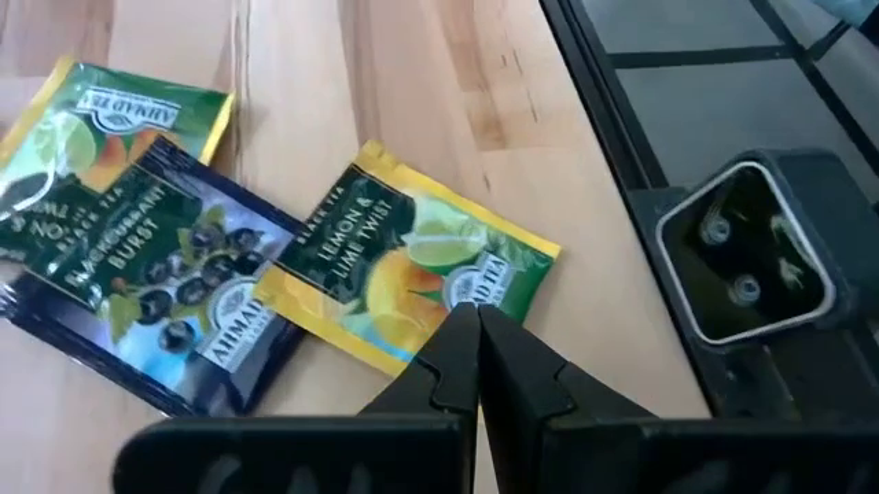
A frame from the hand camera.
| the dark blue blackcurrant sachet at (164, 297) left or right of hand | left |
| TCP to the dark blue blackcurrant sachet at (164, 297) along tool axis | 16 millimeters |
